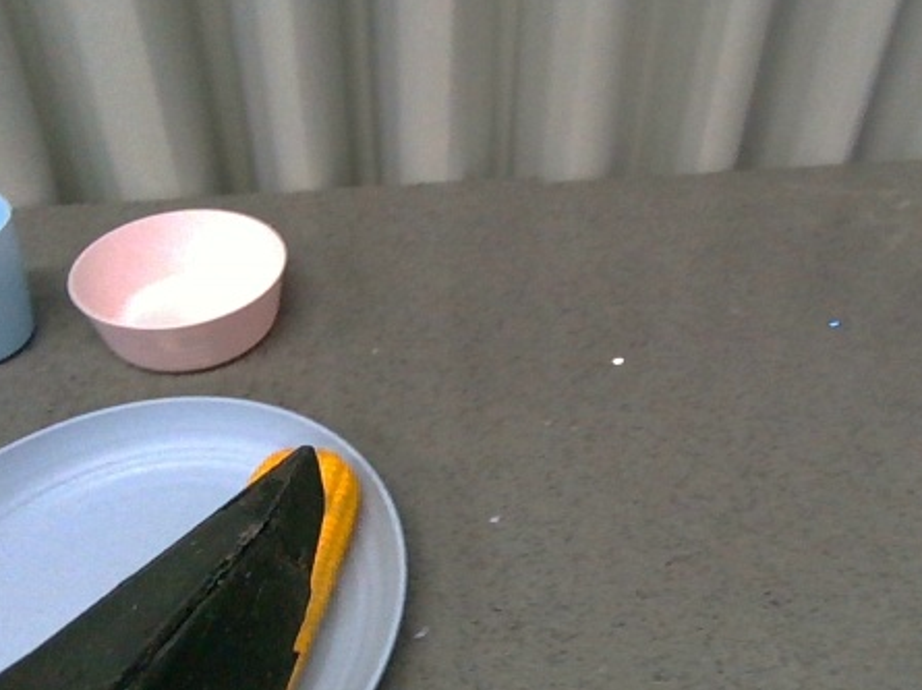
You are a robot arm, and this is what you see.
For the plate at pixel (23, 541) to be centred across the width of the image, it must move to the right.
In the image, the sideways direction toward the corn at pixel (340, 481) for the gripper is left.
